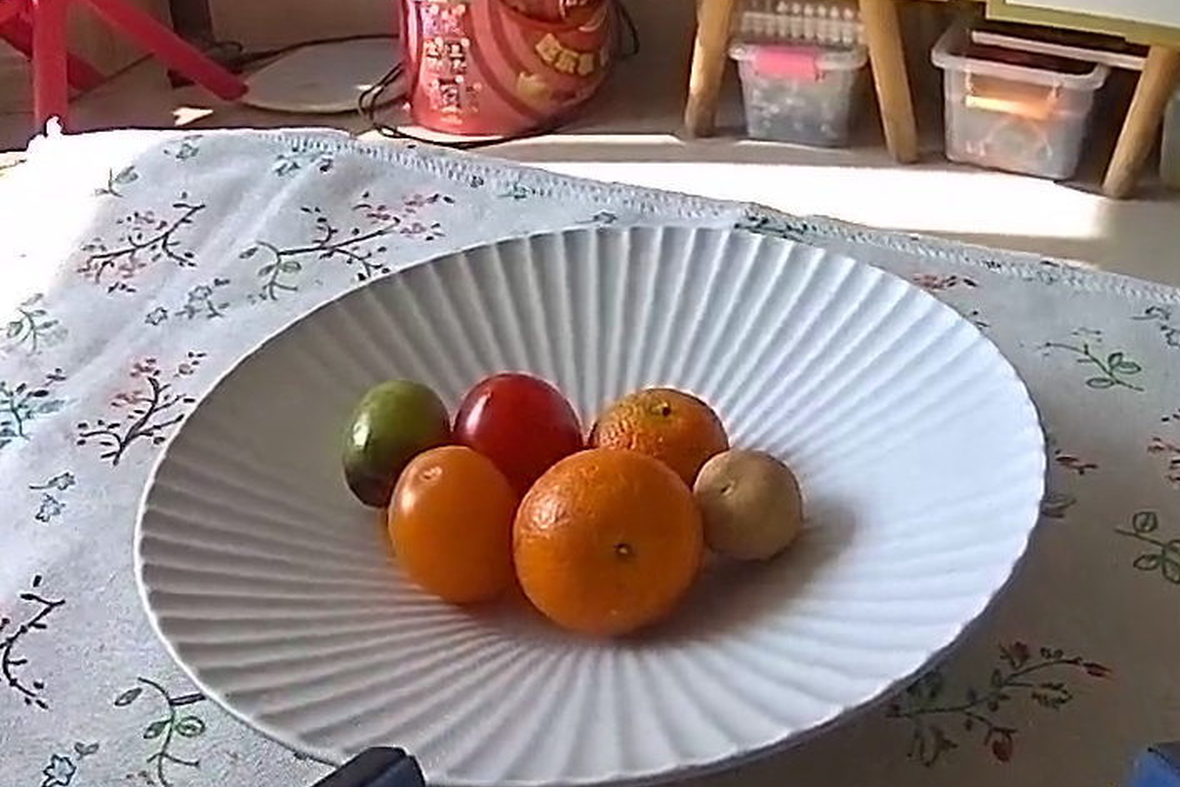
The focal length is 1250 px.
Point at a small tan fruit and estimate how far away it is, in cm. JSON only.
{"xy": [754, 509], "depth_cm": 27.4}
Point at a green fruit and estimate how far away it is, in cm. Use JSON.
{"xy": [402, 419], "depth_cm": 28.9}
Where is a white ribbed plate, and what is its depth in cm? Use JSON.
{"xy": [272, 586], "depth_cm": 25.9}
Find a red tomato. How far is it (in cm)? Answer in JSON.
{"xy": [514, 419], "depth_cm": 29.1}
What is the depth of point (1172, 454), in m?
0.35
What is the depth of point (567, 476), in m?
0.26
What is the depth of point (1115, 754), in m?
0.26
